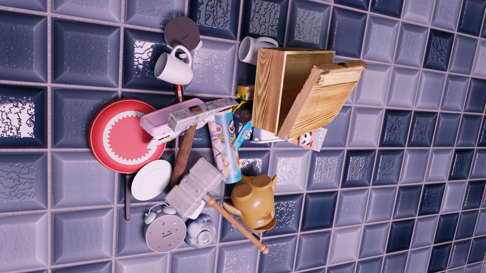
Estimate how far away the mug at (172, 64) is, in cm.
95.0
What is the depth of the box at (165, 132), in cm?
95.9
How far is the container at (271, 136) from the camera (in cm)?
113.3
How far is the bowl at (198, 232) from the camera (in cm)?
110.8
